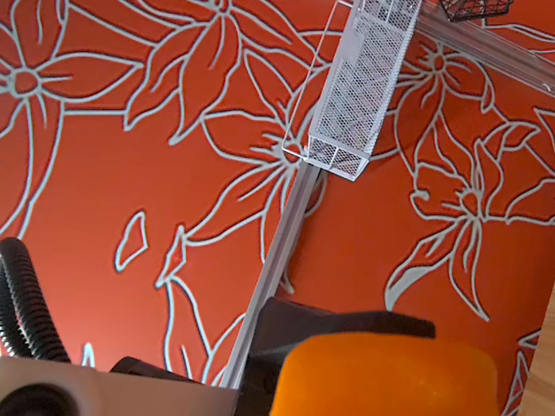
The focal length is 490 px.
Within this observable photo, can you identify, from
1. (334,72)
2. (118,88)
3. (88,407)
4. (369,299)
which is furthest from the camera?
(118,88)

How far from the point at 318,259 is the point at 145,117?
1.070ft

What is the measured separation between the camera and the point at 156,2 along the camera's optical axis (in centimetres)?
82.9

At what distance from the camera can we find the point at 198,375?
0.744 meters

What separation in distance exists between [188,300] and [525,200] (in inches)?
22.02

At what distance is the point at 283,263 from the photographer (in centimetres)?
75.0

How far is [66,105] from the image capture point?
809 millimetres

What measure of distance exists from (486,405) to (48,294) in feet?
2.548

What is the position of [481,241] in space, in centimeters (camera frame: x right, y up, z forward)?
(33.6, -5.2, 75.4)

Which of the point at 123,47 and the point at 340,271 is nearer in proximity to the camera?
the point at 340,271

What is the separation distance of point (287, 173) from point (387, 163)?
0.160 m

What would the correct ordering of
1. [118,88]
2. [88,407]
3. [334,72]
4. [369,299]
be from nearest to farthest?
[88,407], [334,72], [369,299], [118,88]

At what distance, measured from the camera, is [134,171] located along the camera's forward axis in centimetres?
79.2

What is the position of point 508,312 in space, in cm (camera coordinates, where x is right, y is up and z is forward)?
(37.6, -16.0, 73.4)

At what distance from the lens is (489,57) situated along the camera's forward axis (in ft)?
2.577

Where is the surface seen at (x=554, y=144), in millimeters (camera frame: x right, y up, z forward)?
(479, 105, 771)

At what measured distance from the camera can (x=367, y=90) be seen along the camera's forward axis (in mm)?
656

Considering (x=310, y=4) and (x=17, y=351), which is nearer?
(x=17, y=351)

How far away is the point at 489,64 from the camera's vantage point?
793 millimetres

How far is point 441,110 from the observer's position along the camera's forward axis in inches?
31.00

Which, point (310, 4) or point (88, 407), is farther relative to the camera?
point (310, 4)

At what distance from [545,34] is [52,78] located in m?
0.745

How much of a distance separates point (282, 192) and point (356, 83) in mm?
205
